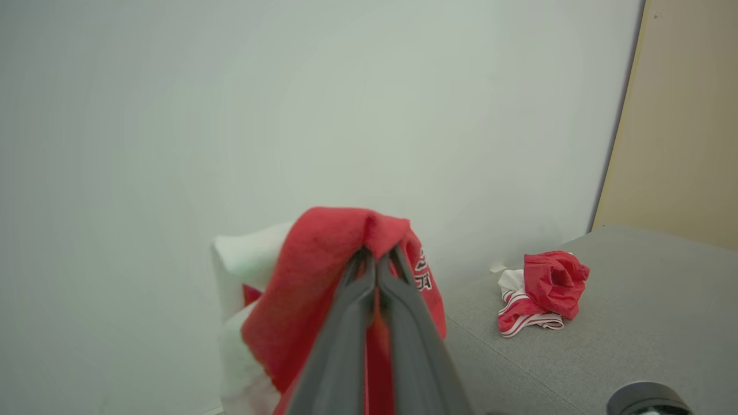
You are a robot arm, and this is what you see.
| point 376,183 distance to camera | 66.8 centimetres |
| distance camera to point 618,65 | 117.3 centimetres |
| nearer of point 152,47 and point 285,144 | point 152,47 |
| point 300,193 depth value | 57.4 centimetres |
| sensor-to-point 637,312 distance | 50.9 centimetres |
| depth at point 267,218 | 55.0 centimetres |
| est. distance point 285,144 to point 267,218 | 14.6 centimetres |
